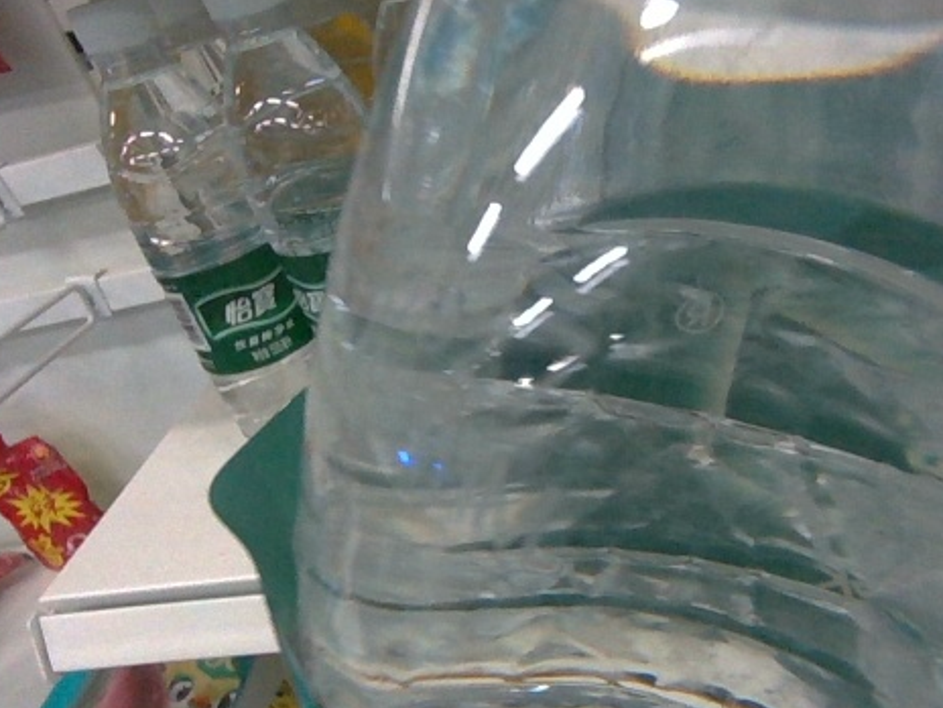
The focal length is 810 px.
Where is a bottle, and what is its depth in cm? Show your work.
Location: (177, 171)
Edge pixels: (133, 233), (250, 183)
Size in pixels = sqrt((250 - 133)^2 + (233 - 183)^2) = 127 px
True size ≈ 5.9 cm
Depth = focal length * true size / size in pixels = 810 * 5.9 / 127 = 37.6 cm
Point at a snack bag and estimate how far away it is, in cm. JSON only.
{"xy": [23, 481], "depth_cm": 75.7}
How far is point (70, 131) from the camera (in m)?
0.607
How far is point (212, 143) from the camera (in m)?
0.348
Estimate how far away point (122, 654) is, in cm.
38.1
